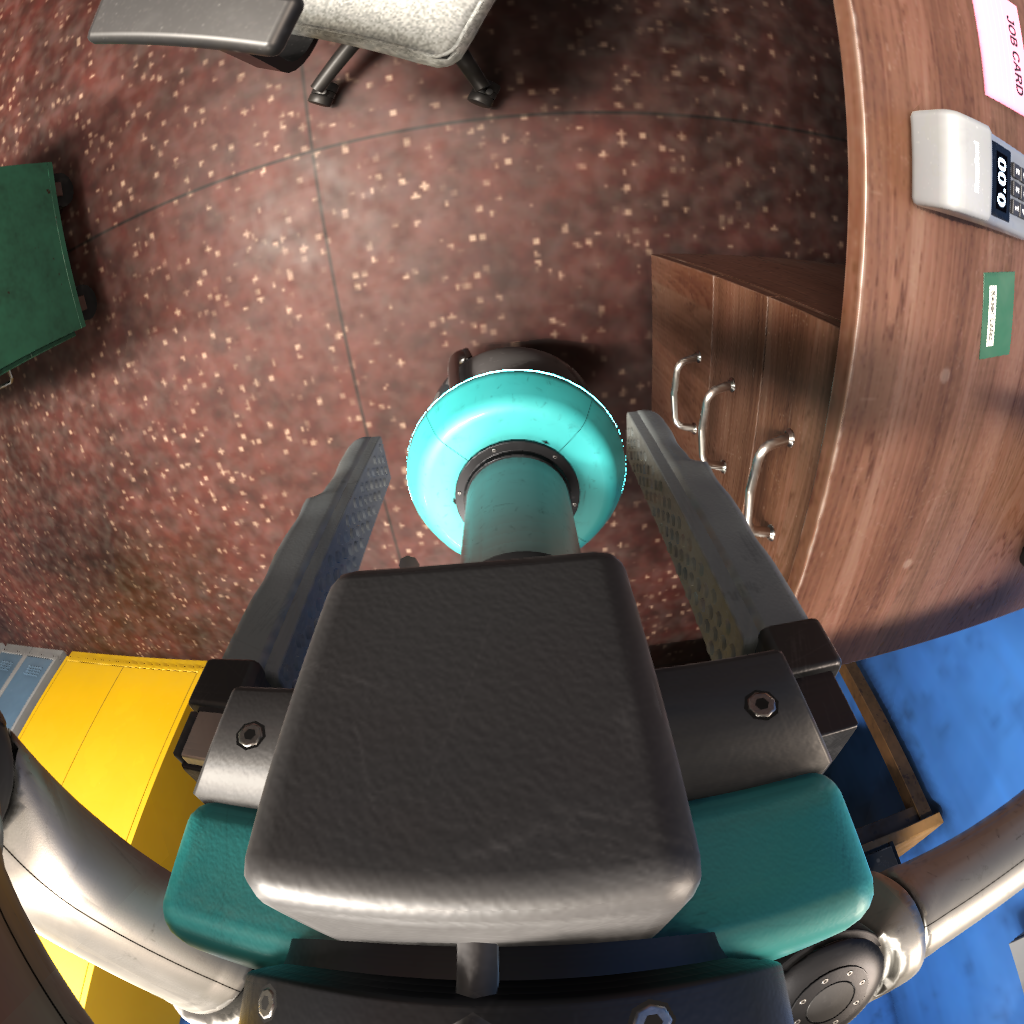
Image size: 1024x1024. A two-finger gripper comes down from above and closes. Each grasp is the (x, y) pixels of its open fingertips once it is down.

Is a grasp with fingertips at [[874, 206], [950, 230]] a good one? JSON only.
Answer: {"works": false, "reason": "slips"}

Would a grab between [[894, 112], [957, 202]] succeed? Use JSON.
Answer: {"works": false, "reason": "finger_hits_object"}

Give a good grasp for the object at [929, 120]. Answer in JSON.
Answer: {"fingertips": [[924, 105], [941, 218]]}

